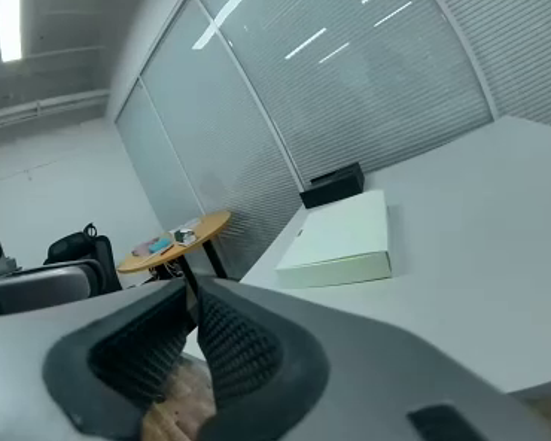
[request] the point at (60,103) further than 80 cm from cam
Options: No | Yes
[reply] Yes
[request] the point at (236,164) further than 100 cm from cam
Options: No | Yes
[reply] Yes
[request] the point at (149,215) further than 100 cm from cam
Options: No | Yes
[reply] Yes
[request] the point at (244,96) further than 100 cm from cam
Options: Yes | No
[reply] Yes
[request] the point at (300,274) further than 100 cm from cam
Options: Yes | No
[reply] No
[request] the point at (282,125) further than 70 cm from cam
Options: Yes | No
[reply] Yes
